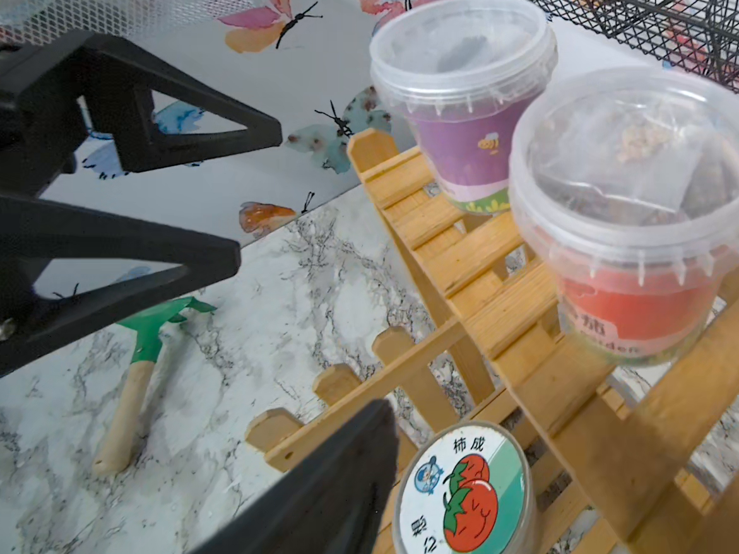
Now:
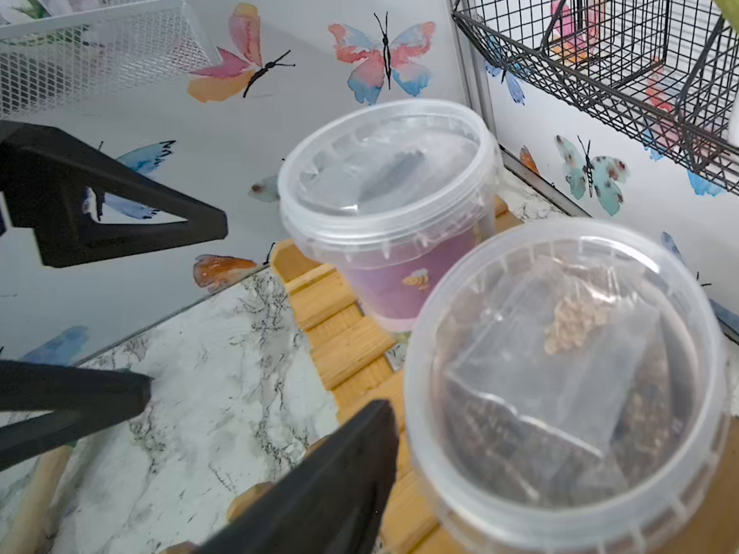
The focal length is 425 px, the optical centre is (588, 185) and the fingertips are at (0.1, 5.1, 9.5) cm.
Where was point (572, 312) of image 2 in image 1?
[637, 135]
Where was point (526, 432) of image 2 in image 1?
[610, 203]
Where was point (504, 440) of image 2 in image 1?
[593, 210]
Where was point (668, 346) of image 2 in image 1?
[719, 157]
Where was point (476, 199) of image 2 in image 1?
[540, 68]
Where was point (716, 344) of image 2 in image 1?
out of view
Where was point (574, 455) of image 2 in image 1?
[652, 214]
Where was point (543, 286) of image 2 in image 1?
[610, 119]
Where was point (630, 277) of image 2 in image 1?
[683, 112]
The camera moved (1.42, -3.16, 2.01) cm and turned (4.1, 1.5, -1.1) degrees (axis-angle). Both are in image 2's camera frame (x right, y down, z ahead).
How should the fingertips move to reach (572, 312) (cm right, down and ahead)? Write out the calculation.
Same point in image 1: (637, 135)
Lens distortion: small, but non-square pixels can throw off triangulation
Depth by eye: about 9.6 cm
Right of the camera: about -0.4 cm
Down from the camera: about 2.7 cm
Offset = (right, down, depth) - fingertips = (-0.4, 2.7, 9.6) - (0.1, 5.1, 9.5) = (-0.5, -2.4, 0.1) cm
If I closed now, would that point be between the fingertips? no
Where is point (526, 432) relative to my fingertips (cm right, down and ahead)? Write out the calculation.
Same point in image 1: (610, 203)
Lens distortion: small
Without the rotation = (610, 203) rotated by (-4.1, -1.5, 1.1) degrees = (598, 234)
Shift in y = 234 - 432 = -198 px
Pixels from centre = 234 - 185 = 49 px
Depth = (focal length * move down - pixels from centre * move ahead) / shift = (425 * (-3.16) - 49 * 2.01) / (-198) = (-1343 - 98.49) / (-198) = -1441.49 / (-198) = 7.3 cm
Right of the camera: about -1.1 cm
Down from the camera: about 4.0 cm
Offset = (right, down, depth) - fingertips = (-1.1, 4.0, 7.3) - (0.1, 5.1, 9.5) = (-1.2, -1.1, -2.2) cm
If I closed now, would that point be between the fingertips? no
